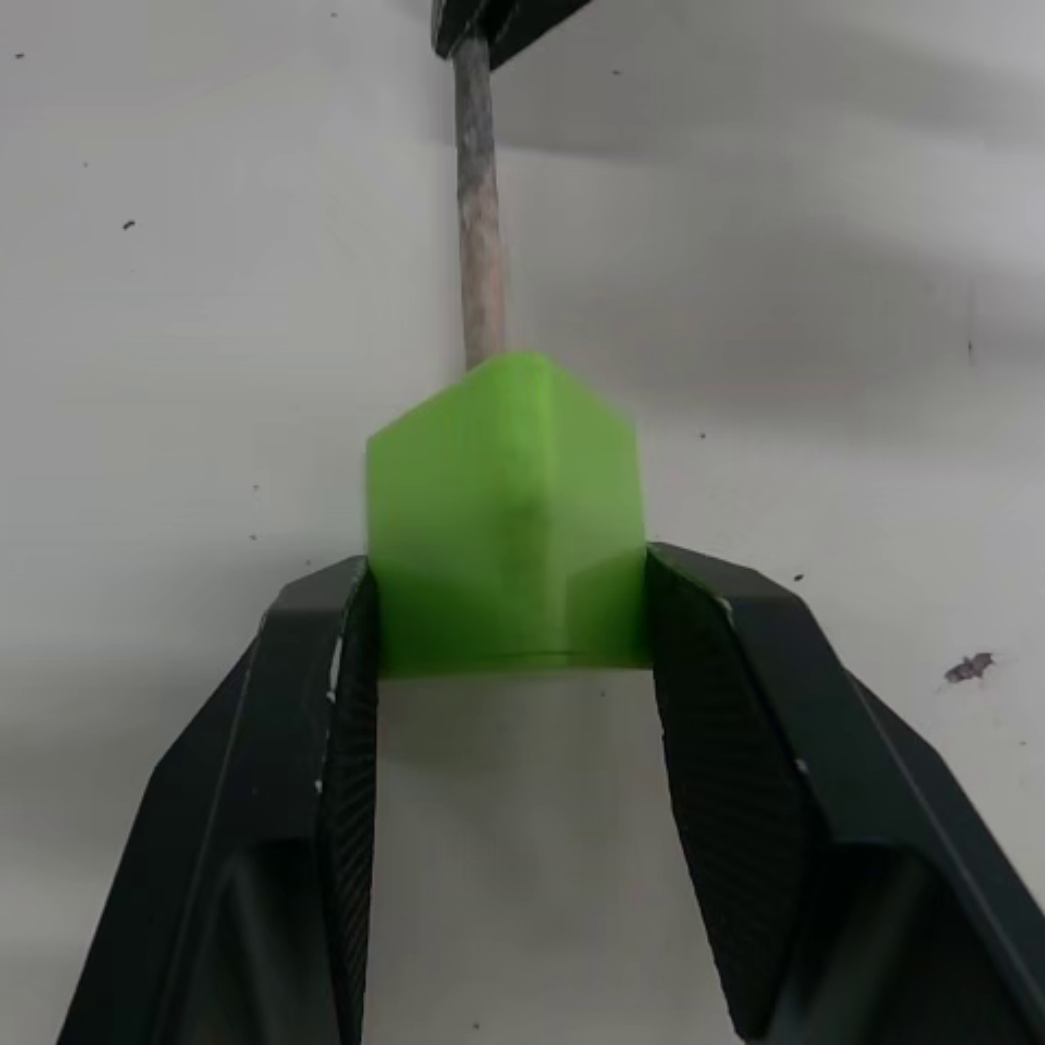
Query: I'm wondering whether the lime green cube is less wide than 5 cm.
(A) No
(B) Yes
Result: (B) Yes
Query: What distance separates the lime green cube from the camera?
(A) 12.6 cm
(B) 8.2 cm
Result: (B) 8.2 cm
